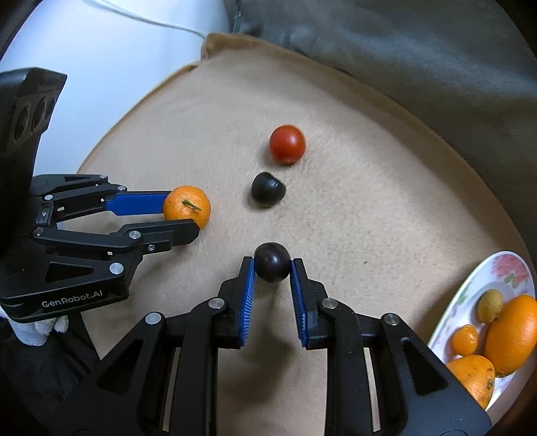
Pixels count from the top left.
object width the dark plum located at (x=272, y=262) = 2.2cm
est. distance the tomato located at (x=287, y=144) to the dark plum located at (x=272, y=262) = 9.7cm
